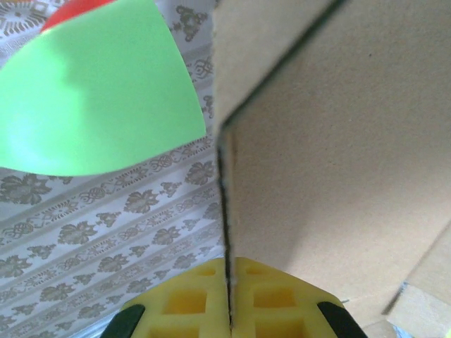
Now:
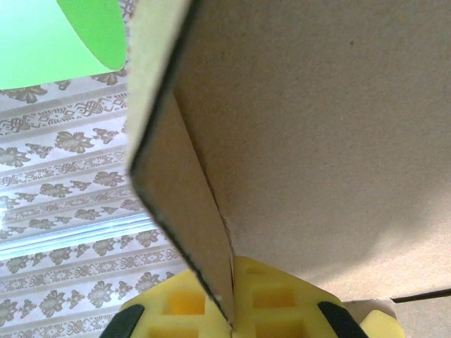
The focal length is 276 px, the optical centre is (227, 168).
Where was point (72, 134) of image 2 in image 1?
[75, 225]
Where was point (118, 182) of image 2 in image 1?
[122, 264]
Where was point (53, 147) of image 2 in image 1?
[56, 244]
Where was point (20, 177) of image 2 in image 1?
[19, 287]
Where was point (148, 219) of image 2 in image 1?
hidden
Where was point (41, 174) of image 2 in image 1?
[42, 277]
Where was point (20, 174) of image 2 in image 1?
[19, 285]
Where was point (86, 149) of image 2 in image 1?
[89, 238]
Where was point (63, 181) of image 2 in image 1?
[66, 279]
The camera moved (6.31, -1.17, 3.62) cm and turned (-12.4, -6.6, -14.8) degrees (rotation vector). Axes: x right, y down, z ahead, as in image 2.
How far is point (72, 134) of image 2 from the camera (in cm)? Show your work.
Same point in image 1: (75, 225)
Lens distortion: small
With the camera's turn undone = (75, 225) rotated by (12.4, 6.6, 14.8) degrees = (113, 130)
Shift in x = 113 - 72 = 41 px
Pixels from centre = 113 - 227 = -114 px
Depth = (focal length · move right - pixels from centre · move ahead) / shift = (276 · 6.31 - (-114) · 3.62) / 41 = (1741.56 - (-412.68)) / 41 = 2154.24 / 41 = 52.5 cm
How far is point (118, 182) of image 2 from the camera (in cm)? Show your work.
Same point in image 1: (122, 264)
Lens distortion: small
With the camera's turn undone = (122, 264) rotated by (12.4, 6.6, 14.8) degrees = (148, 176)
Shift in x = 148 - 118 = 30 px
Pixels from centre = 148 - 227 = -79 px
Depth = (focal length · move right - pixels from centre · move ahead) / shift = (276 · 6.31 - (-79) · 3.62) / 30 = (1741.56 - (-285.98)) / 30 = 2027.54 / 30 = 67.6 cm
